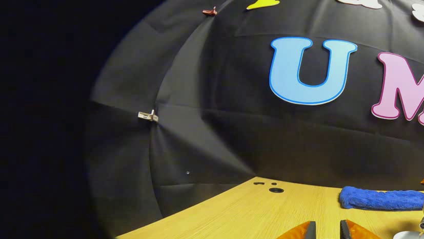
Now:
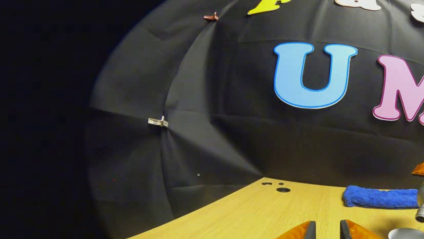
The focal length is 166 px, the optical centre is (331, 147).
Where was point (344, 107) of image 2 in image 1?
[341, 104]
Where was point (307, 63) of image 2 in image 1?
[305, 58]
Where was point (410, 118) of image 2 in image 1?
[409, 117]
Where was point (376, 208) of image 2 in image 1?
[375, 210]
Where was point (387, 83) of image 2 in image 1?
[386, 80]
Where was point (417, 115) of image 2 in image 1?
[416, 114]
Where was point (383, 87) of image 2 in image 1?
[382, 85]
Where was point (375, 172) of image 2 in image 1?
[372, 173]
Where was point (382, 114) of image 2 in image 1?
[381, 113]
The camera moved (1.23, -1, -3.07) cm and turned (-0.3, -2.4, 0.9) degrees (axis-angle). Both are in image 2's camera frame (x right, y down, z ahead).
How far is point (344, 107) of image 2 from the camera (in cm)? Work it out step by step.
In image 1: (341, 104)
Lens distortion: too large to triangulate
Estimated depth ~ 66.4 cm
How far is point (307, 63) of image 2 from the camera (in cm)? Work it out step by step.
In image 1: (305, 58)
Lens distortion: too large to triangulate
Estimated depth ~ 60.2 cm
